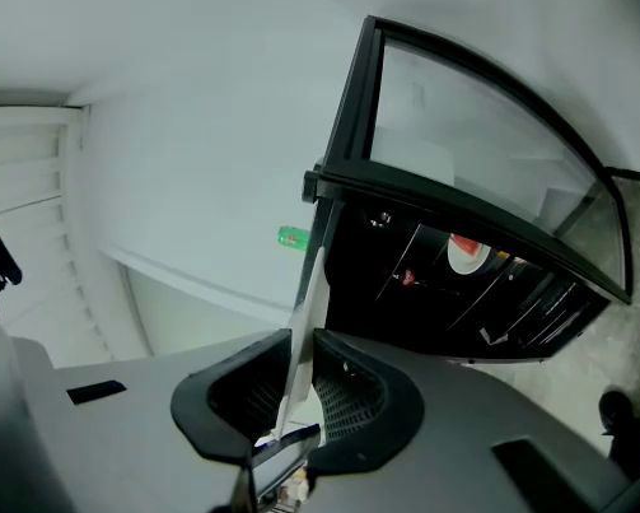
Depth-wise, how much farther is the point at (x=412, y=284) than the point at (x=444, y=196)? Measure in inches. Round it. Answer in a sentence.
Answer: Seen from the camera, the point at (x=412, y=284) lies further off than the point at (x=444, y=196) by about 15 inches.
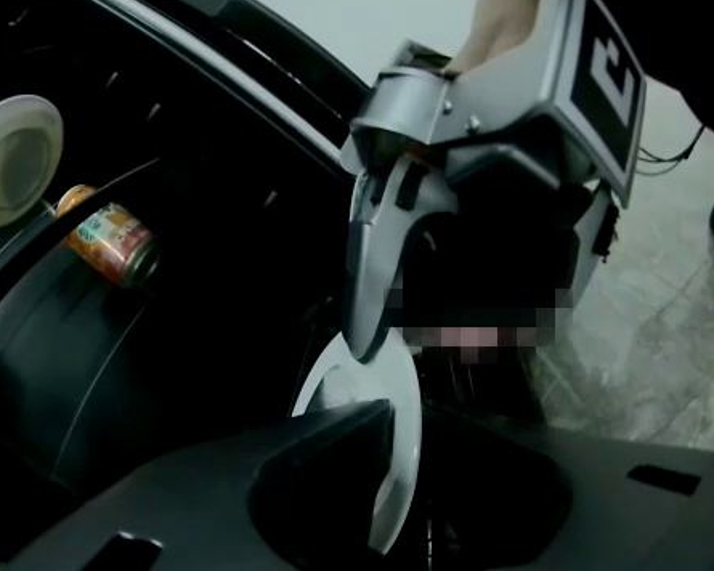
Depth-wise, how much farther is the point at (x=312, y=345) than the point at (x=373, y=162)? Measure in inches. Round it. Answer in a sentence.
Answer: Seen from the camera, the point at (x=312, y=345) lies further off than the point at (x=373, y=162) by about 6 inches.
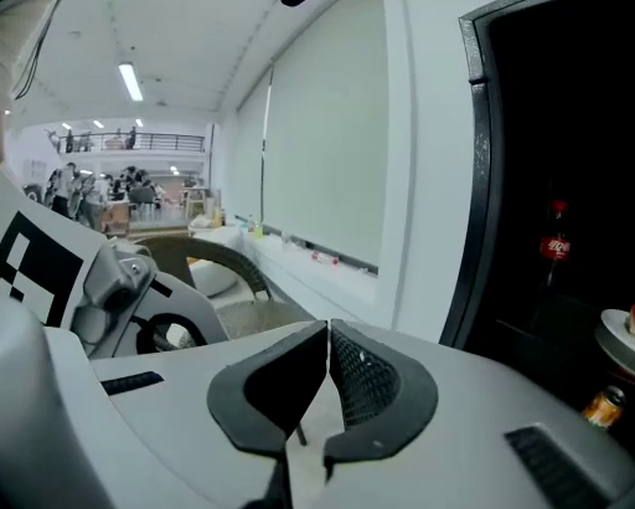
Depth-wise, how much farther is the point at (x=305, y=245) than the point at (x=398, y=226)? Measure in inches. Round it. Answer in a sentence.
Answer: Seen from the camera, the point at (x=305, y=245) lies further off than the point at (x=398, y=226) by about 33 inches.
